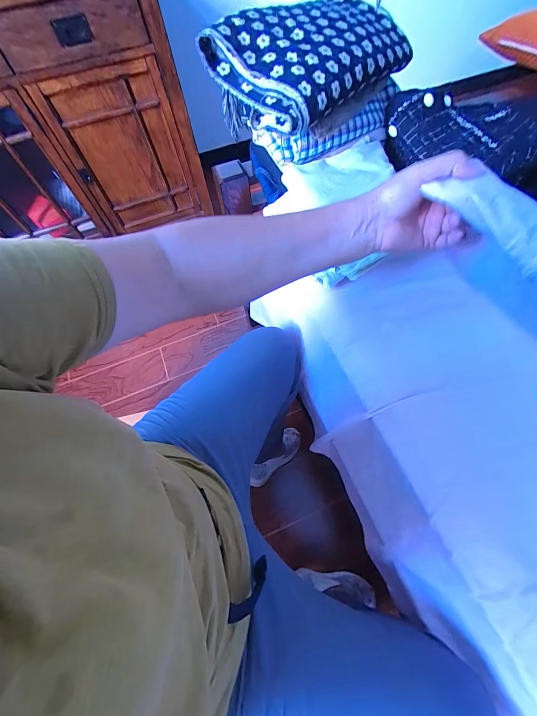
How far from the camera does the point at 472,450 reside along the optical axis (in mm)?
439

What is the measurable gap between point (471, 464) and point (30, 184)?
152.0cm

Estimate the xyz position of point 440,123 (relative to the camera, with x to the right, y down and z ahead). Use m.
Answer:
(0.300, -0.410, 0.498)

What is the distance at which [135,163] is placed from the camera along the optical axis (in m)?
1.157

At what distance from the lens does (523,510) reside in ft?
1.321

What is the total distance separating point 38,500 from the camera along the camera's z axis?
0.628 ft

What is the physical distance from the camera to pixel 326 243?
0.973 feet

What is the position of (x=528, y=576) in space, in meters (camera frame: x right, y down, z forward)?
(0.313, 0.261, 0.372)

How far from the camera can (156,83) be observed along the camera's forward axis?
977 mm

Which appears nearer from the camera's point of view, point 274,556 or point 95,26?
point 274,556

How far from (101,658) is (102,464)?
10.6 cm

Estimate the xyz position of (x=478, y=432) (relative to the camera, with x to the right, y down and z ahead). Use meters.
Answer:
(0.310, 0.108, 0.445)

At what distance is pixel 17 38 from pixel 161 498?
1293 millimetres

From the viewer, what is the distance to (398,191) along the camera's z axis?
0.276m

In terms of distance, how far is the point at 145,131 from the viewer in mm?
1105

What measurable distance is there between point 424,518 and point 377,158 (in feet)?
1.947

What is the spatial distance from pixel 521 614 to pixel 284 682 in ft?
0.957

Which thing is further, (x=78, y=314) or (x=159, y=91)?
(x=159, y=91)

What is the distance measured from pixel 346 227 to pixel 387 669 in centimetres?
55.7

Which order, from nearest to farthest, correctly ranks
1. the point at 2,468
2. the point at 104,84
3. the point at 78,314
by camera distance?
the point at 2,468 < the point at 78,314 < the point at 104,84

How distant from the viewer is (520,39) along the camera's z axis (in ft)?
2.503

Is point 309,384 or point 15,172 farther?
point 15,172

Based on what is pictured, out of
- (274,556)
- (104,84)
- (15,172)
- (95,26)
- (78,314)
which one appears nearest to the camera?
(78,314)
